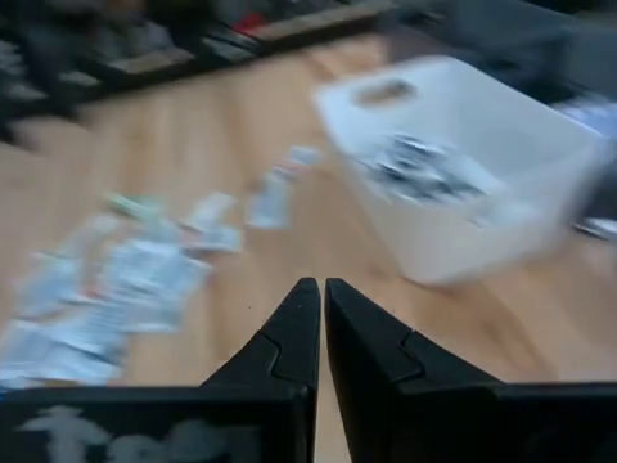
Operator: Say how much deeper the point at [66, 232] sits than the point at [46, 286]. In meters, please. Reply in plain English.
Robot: by 0.063 m
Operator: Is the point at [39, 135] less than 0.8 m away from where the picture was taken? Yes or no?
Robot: yes
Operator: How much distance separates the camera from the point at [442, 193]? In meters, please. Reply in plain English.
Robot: It's roughly 0.329 m from the lens.
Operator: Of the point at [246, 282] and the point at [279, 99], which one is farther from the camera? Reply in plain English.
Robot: Probably the point at [279, 99].
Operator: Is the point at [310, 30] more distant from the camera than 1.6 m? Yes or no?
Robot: no
